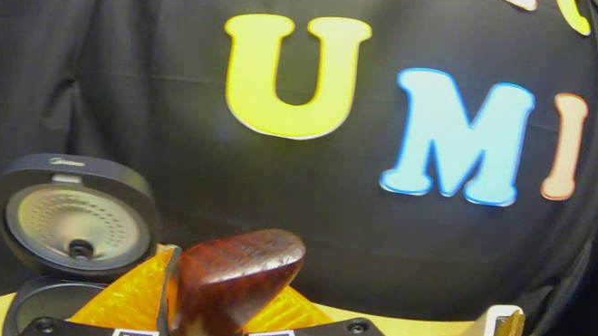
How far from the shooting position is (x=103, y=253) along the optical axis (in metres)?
0.324

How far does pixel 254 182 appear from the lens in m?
0.689

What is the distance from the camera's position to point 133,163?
79.3cm

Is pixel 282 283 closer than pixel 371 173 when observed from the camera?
Yes

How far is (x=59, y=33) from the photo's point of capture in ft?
2.109

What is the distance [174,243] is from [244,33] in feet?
2.231

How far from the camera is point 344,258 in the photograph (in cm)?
68.3

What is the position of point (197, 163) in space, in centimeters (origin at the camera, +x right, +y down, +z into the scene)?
(-26.0, -1.1, 71.0)

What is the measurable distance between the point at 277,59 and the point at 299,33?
0.089m

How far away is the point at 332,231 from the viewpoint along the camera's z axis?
0.677 meters

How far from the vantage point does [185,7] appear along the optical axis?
64.4cm

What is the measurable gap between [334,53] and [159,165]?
1.892 feet

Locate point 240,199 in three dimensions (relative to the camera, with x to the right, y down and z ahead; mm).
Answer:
(-141, 90, 702)

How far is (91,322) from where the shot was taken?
6.5 centimetres

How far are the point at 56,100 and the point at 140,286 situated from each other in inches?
41.12

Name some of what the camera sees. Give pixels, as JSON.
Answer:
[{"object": "cooker lid", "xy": [76, 216]}]

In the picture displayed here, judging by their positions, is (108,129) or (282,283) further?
(108,129)
